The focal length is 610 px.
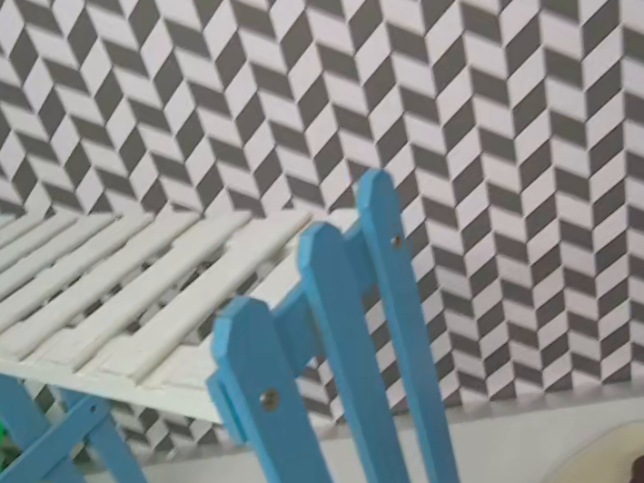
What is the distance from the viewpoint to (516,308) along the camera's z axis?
48.6 cm

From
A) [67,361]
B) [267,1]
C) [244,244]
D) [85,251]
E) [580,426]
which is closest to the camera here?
[67,361]

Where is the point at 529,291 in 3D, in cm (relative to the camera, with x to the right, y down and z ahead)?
(16.1, 3.8, 47.9)

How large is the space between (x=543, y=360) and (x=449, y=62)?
0.244 m

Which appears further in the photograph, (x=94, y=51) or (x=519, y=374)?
(x=519, y=374)

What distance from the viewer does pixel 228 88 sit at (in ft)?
1.404

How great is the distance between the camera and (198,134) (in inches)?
17.52

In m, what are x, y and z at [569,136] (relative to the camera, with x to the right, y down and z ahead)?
(0.166, -0.064, 0.423)

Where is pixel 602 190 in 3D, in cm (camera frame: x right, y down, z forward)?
(19.6, -3.2, 43.7)

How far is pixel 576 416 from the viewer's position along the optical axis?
19.81 inches

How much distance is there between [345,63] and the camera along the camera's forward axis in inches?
16.26

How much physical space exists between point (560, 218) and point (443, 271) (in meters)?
0.091

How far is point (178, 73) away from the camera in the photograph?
428 mm

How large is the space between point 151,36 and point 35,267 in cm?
19.8

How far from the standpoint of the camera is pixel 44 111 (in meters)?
0.448

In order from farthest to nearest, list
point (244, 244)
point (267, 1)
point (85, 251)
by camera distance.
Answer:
point (267, 1) > point (85, 251) > point (244, 244)

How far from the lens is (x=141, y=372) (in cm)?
18.8

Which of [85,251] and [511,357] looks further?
[511,357]

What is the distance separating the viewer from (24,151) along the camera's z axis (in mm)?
464

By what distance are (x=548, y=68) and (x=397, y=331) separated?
248mm

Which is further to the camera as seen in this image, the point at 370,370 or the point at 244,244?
the point at 244,244

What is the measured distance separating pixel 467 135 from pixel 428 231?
74mm

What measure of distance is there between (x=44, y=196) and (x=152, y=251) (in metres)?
0.256
